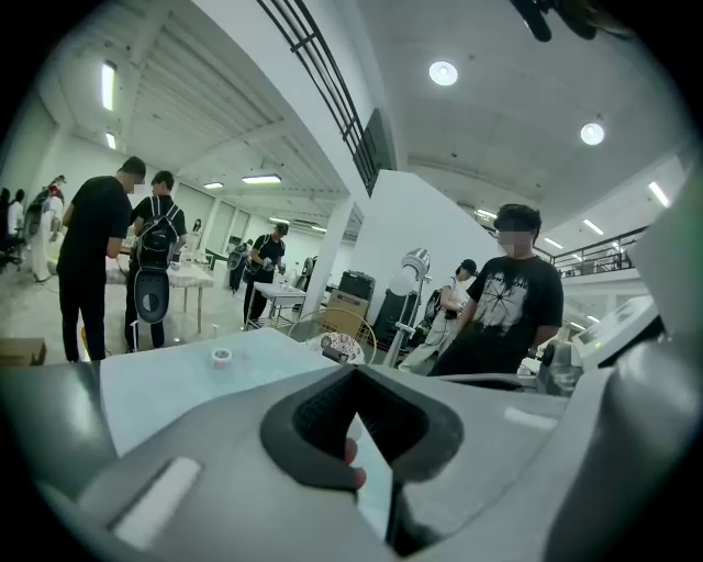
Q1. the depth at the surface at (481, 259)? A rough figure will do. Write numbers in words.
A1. Two hundred seventy-five centimetres.

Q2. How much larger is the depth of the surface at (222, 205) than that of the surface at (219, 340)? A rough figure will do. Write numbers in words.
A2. Three hundred sixty-four centimetres.

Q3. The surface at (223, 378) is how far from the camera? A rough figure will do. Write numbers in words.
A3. Thirty-one centimetres.

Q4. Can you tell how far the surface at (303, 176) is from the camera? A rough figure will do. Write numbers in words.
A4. Two hundred eighty-five centimetres.

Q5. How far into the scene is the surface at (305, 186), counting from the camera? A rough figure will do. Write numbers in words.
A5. Three hundred twenty-eight centimetres.

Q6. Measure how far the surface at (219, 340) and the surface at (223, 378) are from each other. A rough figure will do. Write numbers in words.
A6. Seventeen centimetres.

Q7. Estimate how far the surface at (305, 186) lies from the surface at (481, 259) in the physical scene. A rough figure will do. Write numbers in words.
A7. Three hundred ninety-six centimetres.

